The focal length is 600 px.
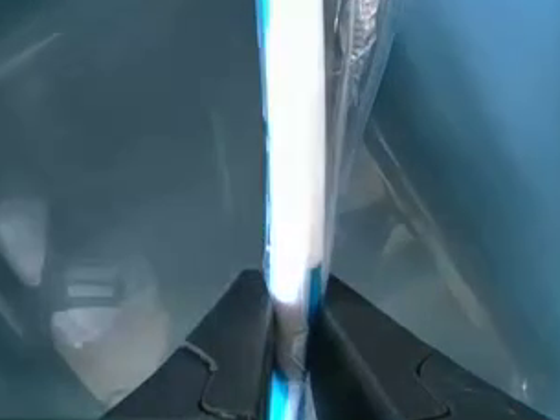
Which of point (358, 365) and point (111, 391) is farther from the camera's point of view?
point (111, 391)

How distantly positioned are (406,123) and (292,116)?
0.079m

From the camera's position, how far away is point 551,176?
120 millimetres

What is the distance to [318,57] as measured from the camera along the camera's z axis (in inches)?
3.21

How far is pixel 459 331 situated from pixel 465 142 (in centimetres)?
5.9

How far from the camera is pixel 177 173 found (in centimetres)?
15.7

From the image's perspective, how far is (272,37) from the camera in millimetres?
80

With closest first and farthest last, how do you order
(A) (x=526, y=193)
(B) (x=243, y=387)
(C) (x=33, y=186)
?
(B) (x=243, y=387), (A) (x=526, y=193), (C) (x=33, y=186)

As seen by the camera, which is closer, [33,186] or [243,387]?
[243,387]

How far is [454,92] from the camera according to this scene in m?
0.131

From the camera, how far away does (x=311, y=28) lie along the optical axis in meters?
0.080

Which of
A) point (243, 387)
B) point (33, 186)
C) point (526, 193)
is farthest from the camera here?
point (33, 186)

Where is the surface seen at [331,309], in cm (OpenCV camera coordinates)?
(0.7, 1.5, 9.0)

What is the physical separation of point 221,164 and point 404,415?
10.6 centimetres

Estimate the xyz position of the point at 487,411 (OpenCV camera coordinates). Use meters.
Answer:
(0.021, 0.021, 0.062)

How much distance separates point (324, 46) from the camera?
81mm

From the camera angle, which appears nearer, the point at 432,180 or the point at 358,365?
the point at 358,365

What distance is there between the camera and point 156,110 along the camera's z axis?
155mm

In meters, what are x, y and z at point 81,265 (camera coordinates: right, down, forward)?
(-0.053, 0.015, 0.156)

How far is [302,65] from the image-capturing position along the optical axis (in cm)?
8.2

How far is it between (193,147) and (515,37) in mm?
83

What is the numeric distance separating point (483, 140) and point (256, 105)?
5.7 cm

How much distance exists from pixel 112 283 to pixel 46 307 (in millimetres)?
19
